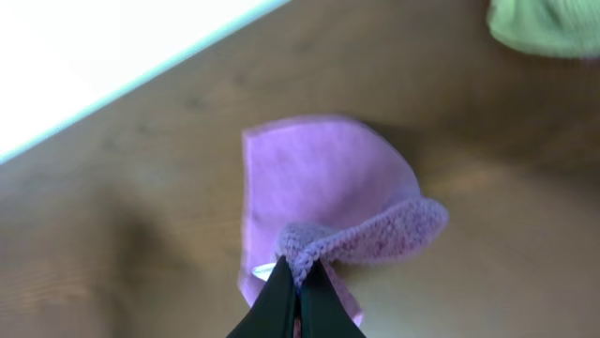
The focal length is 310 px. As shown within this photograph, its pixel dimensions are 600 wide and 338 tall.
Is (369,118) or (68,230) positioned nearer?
(369,118)

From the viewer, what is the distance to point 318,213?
337 mm

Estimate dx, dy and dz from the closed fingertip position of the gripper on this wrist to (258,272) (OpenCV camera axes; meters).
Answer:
(-0.044, 0.084, 0.250)

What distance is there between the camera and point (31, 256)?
1.785 feet

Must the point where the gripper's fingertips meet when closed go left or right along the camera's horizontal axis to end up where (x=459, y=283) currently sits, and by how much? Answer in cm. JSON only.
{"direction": "right", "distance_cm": 14.3}

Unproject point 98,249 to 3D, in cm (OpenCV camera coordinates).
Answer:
(-31.2, 12.8, 47.4)

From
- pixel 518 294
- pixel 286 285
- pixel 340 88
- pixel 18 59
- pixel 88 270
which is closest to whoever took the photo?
pixel 286 285

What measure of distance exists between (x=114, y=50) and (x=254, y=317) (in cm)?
60.0

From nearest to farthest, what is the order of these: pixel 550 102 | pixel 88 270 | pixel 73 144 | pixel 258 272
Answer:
pixel 550 102, pixel 258 272, pixel 88 270, pixel 73 144

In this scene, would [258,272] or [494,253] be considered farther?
[258,272]

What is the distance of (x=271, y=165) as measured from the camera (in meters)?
0.379

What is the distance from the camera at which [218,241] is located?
0.383 meters

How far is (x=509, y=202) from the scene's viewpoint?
10.46 inches

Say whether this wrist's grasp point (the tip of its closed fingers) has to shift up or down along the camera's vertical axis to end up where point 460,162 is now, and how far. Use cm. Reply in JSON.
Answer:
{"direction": "up", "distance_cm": 3.9}

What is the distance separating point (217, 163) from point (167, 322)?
21.2cm

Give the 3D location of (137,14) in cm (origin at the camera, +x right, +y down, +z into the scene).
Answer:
(-25.2, -24.1, 47.4)

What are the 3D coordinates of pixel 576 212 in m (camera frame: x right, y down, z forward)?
(0.226, 0.037, 0.245)

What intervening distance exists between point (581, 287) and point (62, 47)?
729mm

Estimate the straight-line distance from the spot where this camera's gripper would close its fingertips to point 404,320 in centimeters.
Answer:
22.9

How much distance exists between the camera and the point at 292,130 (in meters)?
0.381

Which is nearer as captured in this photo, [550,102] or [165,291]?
[550,102]

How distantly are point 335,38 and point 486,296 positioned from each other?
0.332 m

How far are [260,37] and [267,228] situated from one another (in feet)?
0.946

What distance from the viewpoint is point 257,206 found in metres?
0.372

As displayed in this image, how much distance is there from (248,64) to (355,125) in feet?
0.664

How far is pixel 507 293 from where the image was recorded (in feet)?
0.814

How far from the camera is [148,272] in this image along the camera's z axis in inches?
16.43
